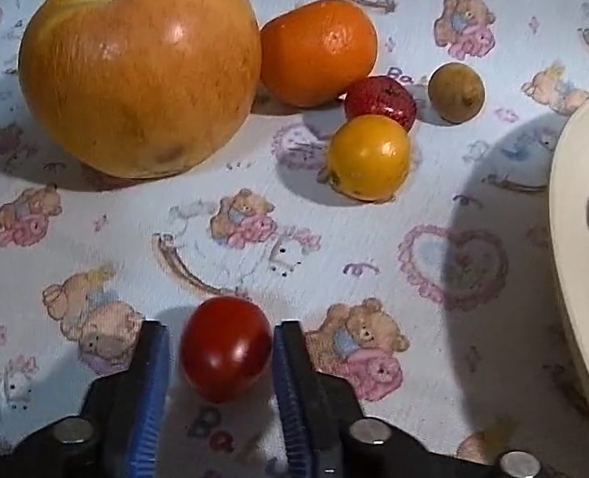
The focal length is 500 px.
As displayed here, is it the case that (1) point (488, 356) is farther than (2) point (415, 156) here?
No

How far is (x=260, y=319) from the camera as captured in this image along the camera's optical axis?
4.97 inches

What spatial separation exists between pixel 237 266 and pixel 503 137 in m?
0.117

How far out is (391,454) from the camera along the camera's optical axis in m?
0.075

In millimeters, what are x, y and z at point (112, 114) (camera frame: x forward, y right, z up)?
(135, -52, 36)

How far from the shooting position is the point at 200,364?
11.7 cm

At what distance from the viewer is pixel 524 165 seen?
0.579ft

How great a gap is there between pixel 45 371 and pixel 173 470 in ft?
0.169

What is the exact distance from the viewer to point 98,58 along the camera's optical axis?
0.125 meters

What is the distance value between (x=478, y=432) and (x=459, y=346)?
26 millimetres

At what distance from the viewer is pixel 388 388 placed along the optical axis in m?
0.130

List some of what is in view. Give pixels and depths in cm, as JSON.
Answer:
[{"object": "red cherry tomato", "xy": [224, 347], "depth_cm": 11.8}, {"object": "big apple", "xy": [139, 67], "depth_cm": 12.8}, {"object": "yellow tomato", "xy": [367, 156], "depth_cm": 15.4}, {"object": "brown round fruit", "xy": [456, 93], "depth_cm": 17.9}, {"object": "small red fruit", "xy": [378, 100], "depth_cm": 17.1}, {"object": "mandarin", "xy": [318, 52], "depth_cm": 17.2}]

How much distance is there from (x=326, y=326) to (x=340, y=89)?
91mm

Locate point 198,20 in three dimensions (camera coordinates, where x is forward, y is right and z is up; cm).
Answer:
(13.1, -2.6, 6.2)

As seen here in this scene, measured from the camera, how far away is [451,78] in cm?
17.9

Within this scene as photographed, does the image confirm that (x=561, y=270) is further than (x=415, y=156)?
No

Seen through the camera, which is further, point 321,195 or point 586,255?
point 321,195

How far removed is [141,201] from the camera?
176 mm
